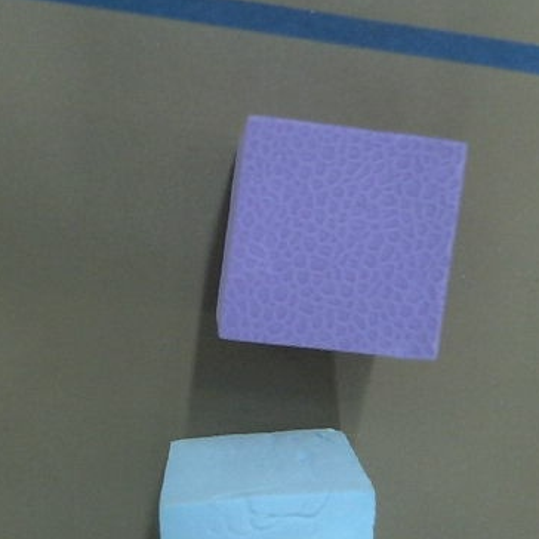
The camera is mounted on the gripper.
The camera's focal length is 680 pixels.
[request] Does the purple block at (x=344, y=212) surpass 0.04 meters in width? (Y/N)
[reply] Y.
